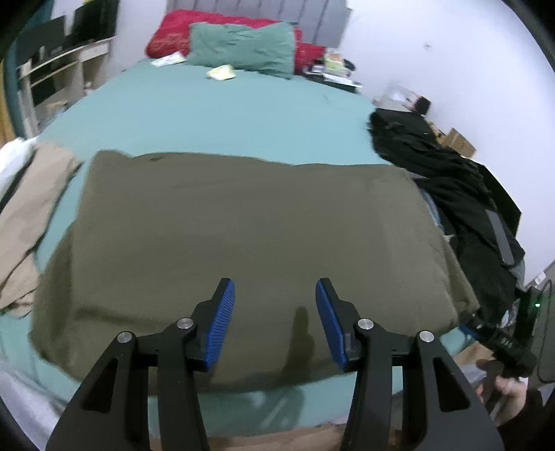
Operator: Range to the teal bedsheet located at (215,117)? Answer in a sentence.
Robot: The teal bedsheet located at (215,117) is at a depth of 450 millimeters.
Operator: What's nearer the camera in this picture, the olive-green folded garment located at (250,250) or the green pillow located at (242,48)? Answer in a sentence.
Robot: In the comparison between the olive-green folded garment located at (250,250) and the green pillow located at (242,48), the closer to the camera is the olive-green folded garment.
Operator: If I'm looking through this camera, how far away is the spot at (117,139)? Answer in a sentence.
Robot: From the look of it, the spot at (117,139) is 321 millimeters from the camera.
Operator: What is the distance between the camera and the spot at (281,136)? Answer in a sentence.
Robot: The spot at (281,136) sits 449 millimeters from the camera.
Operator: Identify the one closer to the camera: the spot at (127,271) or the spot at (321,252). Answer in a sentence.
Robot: Out of the spot at (127,271) and the spot at (321,252), closest to the camera is the spot at (127,271).
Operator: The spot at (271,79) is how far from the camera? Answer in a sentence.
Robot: The z-distance from the camera to the spot at (271,79) is 826 millimeters.
